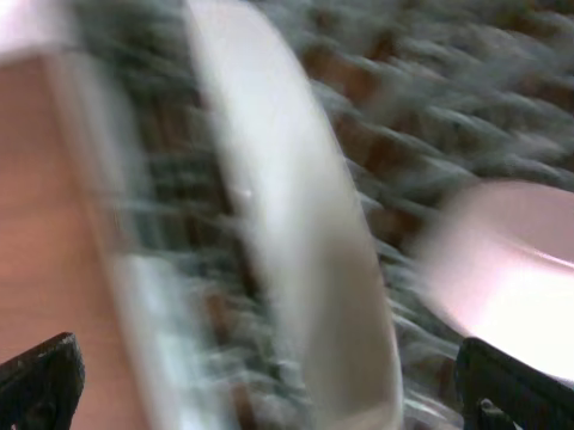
Answer this for the image: the surface at column 545, row 75 closer to the camera than the surface at column 523, row 393? Reply YES or NO.
=> NO
Answer this for the image: the surface at column 211, row 157 closer to the camera than the surface at column 550, row 299? Reply YES or NO.
=> NO
Answer this for the image: the surface at column 162, row 245 closer to the camera than the surface at column 459, row 257? Reply YES or NO.
=> NO
need distance the surface at column 459, row 257 to the surface at column 545, row 75
Reply in plain English.
=> The surface at column 545, row 75 lies at a distance from the surface at column 459, row 257 of about 0.189 meters.
How far is the surface at column 452, row 194 from me, looking through this camera? Reply in plain English.
=> Looking through the camera, the surface at column 452, row 194 is about 0.284 meters away.
